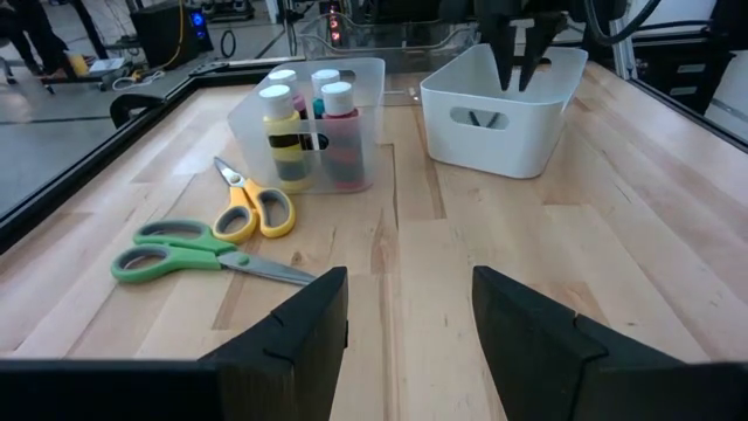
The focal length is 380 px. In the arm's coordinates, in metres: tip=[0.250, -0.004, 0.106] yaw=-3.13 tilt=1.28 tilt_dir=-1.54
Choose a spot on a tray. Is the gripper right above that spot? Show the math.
Tray: at (491, 129)
Going straight down, the gripper lands: below the picture
Offset right in the picture ~ 0.091 m
Offset up in the picture ~ 0.256 m
Picture right, in the arm's axes = (cos(yaw), sin(yaw)) = (cos(-3.13), sin(-3.13)) = (-1.000, -0.012)
Picture up, in the arm's axes = (-sin(yaw), cos(yaw)) = (0.012, -1.000)
Move = offset right * picture right + offset up * picture up = 0.091 * (-1.000, -0.012) + 0.256 * (0.012, -1.000) = (-0.088, -0.257) m
Target = tip + move = (0.250, -0.004) + (-0.088, -0.257) = (0.162, -0.261) m
Distance to move = sqrt((-0.088)**2 + (-0.257)**2) = 0.272 m
Lined up (within 0.02 m)? 0.272 >= 0.02, so no
